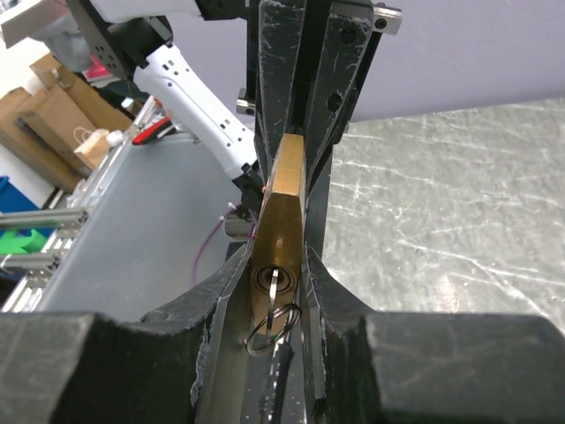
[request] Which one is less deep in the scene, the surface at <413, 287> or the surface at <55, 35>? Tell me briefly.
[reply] I'd say the surface at <413, 287>.
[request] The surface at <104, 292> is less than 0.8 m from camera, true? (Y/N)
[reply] Y
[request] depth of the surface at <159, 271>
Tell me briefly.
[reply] 0.624 m from the camera.
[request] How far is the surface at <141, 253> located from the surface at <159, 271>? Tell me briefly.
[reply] Around 0.070 m.
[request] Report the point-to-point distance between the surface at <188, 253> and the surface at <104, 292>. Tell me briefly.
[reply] It comes to 0.169 m.
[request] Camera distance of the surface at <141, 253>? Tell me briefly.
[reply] About 0.664 m.
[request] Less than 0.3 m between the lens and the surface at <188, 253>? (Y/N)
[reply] N
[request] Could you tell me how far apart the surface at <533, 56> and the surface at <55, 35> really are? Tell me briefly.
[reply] Roughly 1.495 m in a straight line.
